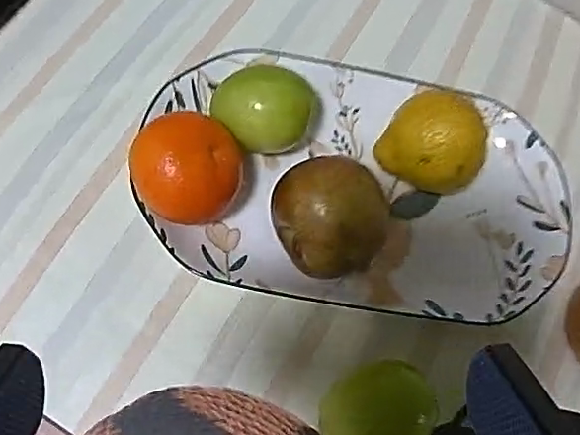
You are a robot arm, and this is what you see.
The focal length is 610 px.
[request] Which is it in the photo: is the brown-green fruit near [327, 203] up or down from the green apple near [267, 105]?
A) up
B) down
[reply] B) down
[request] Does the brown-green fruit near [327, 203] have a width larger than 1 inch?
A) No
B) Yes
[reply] B) Yes
